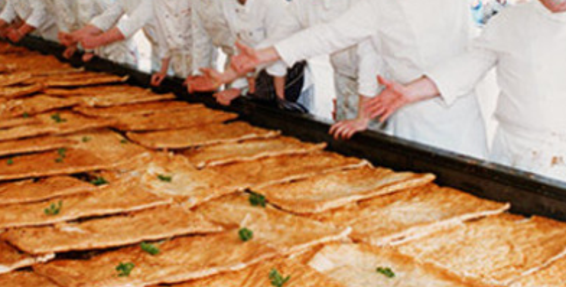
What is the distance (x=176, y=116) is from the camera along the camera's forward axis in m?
4.31

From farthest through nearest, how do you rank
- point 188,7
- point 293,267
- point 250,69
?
1. point 188,7
2. point 250,69
3. point 293,267

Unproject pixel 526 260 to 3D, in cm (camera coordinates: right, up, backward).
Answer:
(80, -38, -227)

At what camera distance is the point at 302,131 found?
3.83 metres

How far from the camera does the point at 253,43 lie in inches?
231

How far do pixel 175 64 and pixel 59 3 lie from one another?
224 centimetres

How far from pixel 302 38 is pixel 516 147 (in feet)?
4.60

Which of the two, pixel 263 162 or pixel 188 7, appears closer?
pixel 263 162

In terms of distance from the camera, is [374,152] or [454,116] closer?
[374,152]

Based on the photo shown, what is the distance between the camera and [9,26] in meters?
8.68

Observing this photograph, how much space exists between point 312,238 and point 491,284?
0.66 metres

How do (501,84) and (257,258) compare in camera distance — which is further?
(501,84)

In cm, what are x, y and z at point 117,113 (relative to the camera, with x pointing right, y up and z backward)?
(-101, 18, -435)

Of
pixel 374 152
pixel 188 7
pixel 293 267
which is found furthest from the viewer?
pixel 188 7

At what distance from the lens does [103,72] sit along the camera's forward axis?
5816mm

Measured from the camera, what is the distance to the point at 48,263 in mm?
2291

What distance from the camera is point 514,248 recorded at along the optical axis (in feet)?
7.80

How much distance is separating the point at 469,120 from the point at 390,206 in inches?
69.5

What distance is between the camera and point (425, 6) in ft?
14.1

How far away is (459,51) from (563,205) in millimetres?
2064

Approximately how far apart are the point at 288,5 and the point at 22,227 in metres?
3.57

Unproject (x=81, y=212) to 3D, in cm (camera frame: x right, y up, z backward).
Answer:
(-76, -26, -267)

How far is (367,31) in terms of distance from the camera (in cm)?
435
